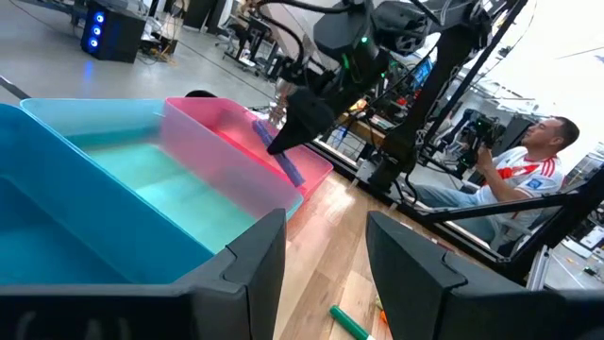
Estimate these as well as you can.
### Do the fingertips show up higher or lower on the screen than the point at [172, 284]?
higher

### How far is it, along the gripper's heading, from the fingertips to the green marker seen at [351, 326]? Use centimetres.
about 15.0 centimetres

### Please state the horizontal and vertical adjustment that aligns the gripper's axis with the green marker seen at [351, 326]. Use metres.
right by 0.040 metres and down by 0.206 metres

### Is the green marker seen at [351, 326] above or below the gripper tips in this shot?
below

